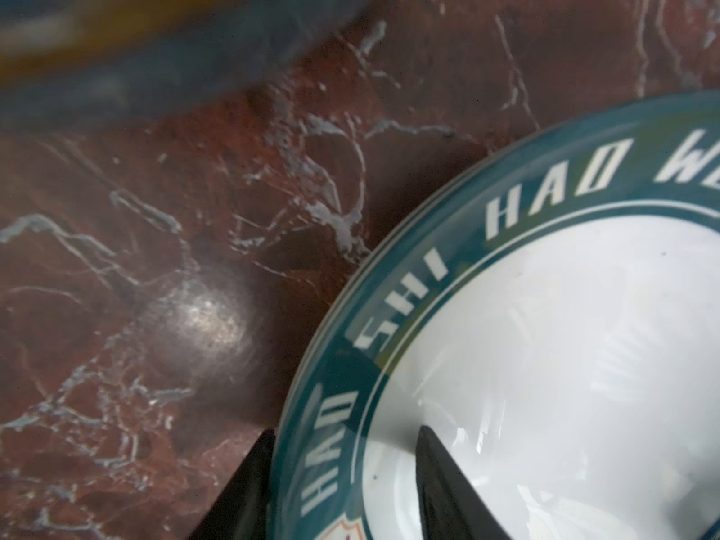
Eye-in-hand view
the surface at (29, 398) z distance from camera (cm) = 9
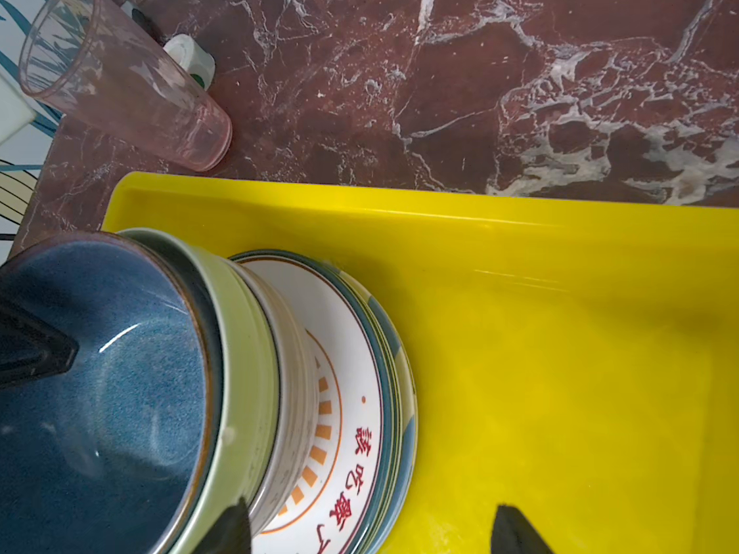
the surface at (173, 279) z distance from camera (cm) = 19
